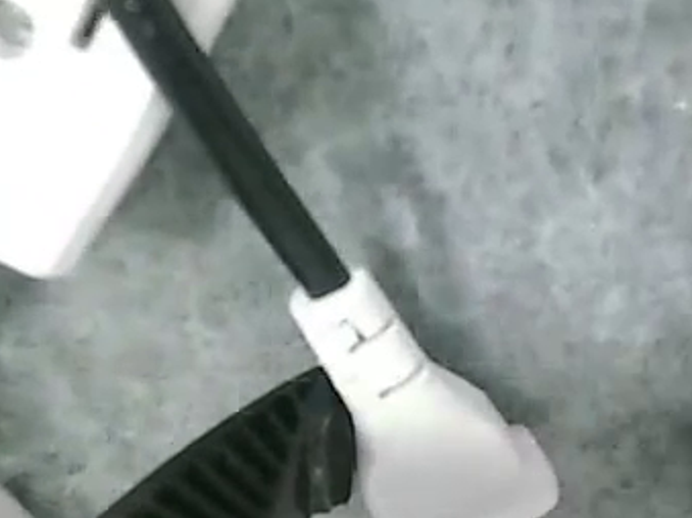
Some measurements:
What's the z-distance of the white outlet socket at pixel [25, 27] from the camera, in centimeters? 9 centimeters
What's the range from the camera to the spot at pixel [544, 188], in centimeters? 11 centimeters
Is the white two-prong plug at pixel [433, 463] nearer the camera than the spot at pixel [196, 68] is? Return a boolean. False
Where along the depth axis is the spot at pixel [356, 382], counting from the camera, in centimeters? 11 centimeters
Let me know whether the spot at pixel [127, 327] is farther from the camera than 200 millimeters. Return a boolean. False
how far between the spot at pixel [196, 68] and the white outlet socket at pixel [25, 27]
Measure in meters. 0.02 meters
